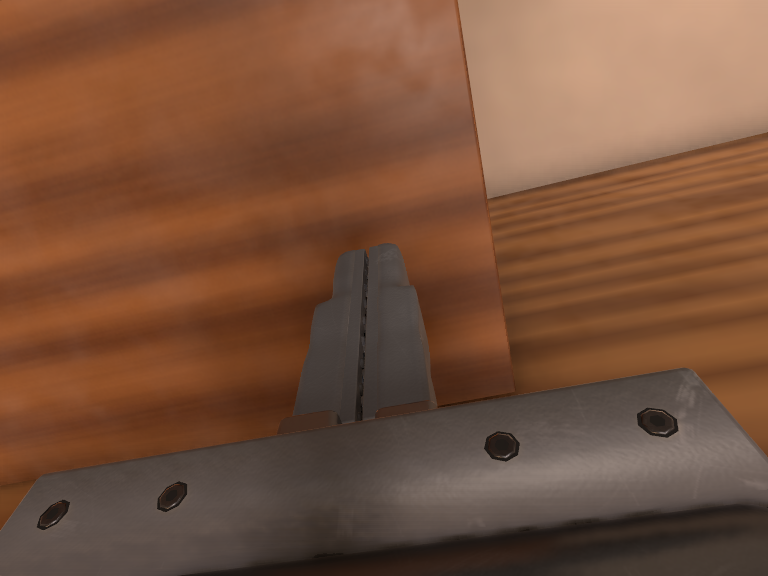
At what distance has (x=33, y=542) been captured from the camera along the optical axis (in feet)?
0.214

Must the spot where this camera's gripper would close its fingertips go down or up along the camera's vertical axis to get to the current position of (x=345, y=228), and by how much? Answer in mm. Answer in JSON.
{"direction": "up", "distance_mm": 23}

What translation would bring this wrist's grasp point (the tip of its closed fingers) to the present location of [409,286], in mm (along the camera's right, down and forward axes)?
(11, 6, -33)

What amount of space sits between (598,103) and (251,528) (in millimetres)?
629

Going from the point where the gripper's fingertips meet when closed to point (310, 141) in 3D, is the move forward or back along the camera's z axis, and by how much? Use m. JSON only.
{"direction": "forward", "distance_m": 0.037}

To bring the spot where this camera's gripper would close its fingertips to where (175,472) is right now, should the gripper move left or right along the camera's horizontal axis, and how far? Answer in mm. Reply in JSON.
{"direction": "left", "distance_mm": 30}

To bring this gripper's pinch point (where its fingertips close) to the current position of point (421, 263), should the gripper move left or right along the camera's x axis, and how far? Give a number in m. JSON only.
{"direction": "right", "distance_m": 0.022}

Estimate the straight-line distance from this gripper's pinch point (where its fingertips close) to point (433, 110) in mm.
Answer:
81

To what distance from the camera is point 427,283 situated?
220 mm

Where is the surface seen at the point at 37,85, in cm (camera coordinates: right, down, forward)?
(-14.8, -8.7, 18.4)

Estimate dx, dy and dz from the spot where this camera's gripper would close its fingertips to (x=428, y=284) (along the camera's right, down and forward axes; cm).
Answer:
(2.7, 0.4, 6.6)

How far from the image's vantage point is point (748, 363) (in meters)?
0.225

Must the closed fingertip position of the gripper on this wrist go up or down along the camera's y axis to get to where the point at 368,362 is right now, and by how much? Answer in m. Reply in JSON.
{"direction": "down", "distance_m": 0.024}

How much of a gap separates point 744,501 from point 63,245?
0.869 feet

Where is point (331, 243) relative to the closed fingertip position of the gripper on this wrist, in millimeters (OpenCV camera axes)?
(-22, -16, 57)

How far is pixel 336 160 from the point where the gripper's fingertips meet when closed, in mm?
68

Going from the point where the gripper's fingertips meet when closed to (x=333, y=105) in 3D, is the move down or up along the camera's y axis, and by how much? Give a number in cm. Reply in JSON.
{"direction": "up", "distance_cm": 7.2}

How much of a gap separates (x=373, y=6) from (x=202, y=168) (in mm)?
101

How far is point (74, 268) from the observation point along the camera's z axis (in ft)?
0.722

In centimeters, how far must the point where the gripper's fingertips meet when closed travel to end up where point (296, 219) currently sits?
7.0
